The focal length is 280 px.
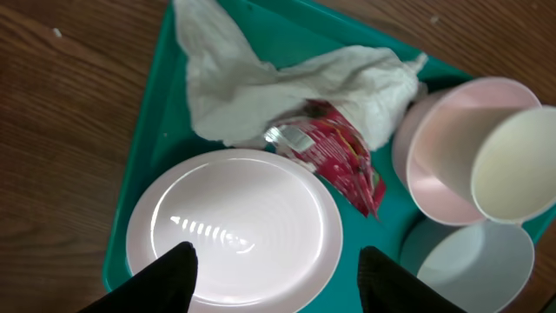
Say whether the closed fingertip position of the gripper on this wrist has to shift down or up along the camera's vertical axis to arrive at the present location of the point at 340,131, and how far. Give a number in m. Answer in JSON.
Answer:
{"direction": "up", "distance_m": 0.052}

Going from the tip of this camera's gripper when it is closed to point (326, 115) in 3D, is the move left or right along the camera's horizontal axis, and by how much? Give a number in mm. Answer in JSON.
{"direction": "right", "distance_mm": 34}

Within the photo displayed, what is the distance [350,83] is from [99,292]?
297mm

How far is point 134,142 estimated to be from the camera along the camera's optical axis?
212mm

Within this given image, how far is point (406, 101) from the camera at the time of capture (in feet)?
0.746

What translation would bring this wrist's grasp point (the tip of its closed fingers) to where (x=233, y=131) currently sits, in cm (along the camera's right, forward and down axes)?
(-3.4, 11.9, -5.3)

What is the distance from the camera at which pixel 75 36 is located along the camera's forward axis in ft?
0.656

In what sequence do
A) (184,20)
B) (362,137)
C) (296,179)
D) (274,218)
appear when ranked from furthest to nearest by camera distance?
(274,218) > (296,179) > (362,137) > (184,20)

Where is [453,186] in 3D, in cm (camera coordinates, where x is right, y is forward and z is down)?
(12.2, 19.7, 2.0)

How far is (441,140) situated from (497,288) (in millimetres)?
194

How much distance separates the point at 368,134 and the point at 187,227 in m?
0.176

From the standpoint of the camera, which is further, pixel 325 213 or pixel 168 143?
pixel 325 213

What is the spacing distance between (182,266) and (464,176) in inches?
7.09

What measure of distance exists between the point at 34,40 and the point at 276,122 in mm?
181

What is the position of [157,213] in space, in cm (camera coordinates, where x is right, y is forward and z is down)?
(-10.3, 23.7, 4.7)

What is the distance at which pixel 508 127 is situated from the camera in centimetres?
16.5

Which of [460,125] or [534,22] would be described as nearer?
[460,125]

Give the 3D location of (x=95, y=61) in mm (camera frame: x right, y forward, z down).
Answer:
(-136, 206, -71)

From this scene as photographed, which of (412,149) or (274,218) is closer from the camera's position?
(412,149)

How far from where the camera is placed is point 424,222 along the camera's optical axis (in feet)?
0.910

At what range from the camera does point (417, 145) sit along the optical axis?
8.31 inches

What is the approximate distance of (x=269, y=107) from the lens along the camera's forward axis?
20.4 cm

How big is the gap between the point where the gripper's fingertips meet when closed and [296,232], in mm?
178

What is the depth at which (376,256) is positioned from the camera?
0.082 m

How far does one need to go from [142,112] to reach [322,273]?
0.212 meters

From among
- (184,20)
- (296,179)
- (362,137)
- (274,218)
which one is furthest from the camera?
(274,218)

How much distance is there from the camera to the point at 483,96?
204 mm
